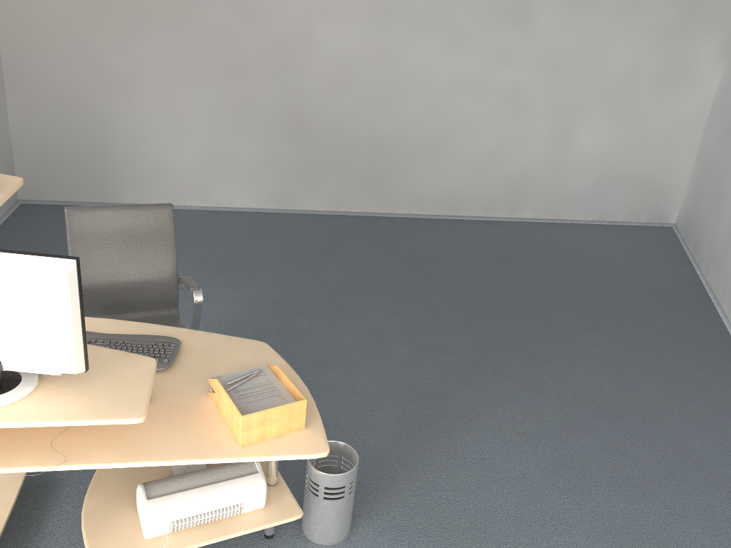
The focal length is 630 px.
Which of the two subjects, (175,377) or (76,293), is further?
(175,377)

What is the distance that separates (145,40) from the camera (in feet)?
18.2

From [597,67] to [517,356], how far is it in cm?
371

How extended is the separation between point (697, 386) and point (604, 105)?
3.57 metres

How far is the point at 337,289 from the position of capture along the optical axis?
4.86 metres

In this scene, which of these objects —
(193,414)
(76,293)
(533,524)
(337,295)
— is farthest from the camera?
(337,295)

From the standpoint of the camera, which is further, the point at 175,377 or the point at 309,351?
the point at 309,351

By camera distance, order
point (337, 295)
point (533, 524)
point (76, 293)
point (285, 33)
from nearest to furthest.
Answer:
point (76, 293), point (533, 524), point (337, 295), point (285, 33)

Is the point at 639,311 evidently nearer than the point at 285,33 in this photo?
Yes

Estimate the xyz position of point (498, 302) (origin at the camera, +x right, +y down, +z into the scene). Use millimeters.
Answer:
(1038, 225, 4934)

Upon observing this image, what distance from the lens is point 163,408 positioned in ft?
7.00

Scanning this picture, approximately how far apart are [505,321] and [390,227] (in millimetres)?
2021

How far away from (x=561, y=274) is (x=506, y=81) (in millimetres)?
2065

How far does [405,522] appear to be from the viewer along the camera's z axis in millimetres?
2751

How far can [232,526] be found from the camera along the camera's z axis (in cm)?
228

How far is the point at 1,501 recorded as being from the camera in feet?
8.07

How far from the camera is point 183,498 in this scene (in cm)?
218

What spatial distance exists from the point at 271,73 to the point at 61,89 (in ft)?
6.06

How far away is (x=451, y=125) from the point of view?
21.0 feet

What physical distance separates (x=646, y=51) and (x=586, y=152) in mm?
1137

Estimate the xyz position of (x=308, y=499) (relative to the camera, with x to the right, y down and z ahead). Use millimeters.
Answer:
(-232, 911, 2551)

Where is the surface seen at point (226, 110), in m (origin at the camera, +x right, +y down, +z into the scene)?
(-1.30, -1.53, 5.92)

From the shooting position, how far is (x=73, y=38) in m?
5.44
